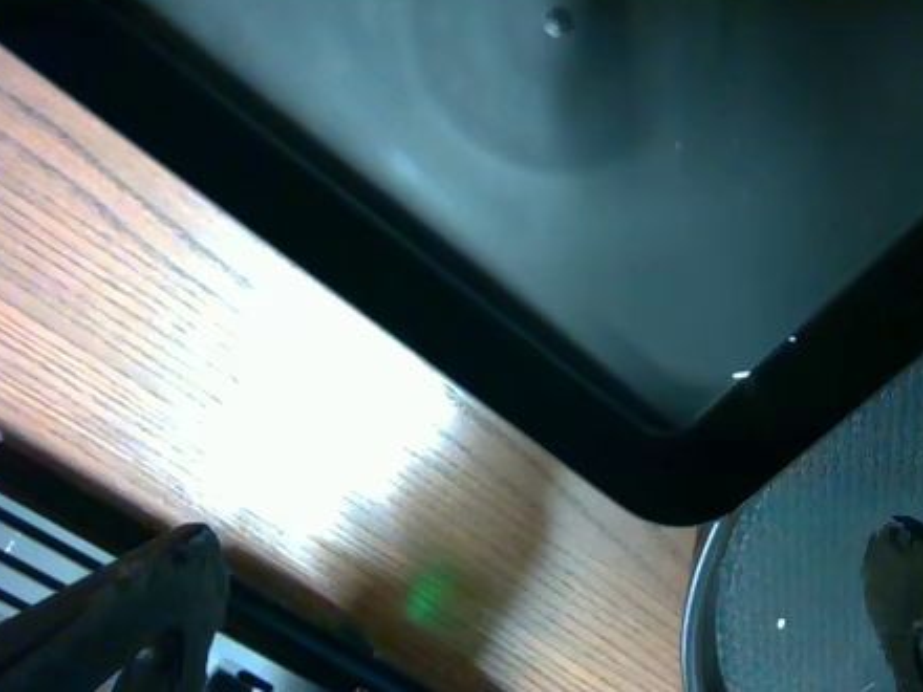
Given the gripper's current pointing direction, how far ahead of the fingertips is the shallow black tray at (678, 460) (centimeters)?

12.3

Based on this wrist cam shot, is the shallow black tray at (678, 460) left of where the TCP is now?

no

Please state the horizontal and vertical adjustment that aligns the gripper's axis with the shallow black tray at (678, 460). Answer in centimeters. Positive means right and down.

[4.7, 7.9]

